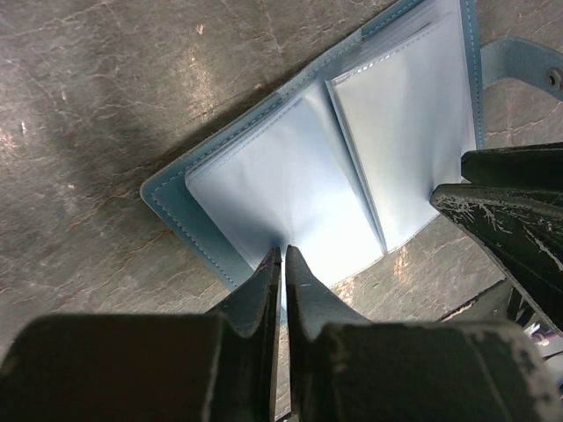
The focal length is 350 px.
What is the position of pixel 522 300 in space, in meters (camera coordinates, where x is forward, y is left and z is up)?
(0.303, -0.209, -0.079)

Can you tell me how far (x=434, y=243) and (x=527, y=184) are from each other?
0.230 feet

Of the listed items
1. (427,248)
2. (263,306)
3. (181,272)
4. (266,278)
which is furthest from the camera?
(427,248)

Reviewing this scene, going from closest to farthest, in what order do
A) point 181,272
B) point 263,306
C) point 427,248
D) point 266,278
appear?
point 263,306 → point 266,278 → point 181,272 → point 427,248

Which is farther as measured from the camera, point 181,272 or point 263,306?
point 181,272

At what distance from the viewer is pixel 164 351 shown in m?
0.03

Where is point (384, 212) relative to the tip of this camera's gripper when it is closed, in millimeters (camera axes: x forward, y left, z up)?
(16, -49, 19)

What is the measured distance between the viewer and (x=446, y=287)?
0.25m

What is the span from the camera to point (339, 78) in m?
0.12

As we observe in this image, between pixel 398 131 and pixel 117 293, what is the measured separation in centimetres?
13.1

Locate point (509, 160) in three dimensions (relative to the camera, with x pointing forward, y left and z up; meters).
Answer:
(0.156, -0.102, 0.024)

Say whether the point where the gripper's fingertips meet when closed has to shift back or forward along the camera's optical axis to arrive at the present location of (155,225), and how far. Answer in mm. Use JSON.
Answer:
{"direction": "back", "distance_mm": 24}

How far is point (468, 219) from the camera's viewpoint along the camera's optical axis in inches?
6.07

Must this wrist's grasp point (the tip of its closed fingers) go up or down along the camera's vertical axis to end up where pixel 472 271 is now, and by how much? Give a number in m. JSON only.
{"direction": "down", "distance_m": 0.025}

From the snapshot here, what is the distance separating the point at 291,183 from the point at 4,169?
91 mm

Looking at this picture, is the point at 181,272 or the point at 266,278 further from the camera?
the point at 181,272

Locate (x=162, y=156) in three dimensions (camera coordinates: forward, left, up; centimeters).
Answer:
(11.7, 4.2, 1.9)

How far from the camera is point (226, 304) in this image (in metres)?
0.09

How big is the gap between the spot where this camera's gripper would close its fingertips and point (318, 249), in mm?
18

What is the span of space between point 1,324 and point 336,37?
15.5cm

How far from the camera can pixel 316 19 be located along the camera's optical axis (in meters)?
0.12

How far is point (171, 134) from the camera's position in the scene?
115 millimetres

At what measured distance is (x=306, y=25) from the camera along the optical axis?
0.401 ft

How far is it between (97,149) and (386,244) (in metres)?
0.14

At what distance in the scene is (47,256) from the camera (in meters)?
0.11

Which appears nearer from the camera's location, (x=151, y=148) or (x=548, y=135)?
(x=151, y=148)

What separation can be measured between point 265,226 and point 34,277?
0.08m
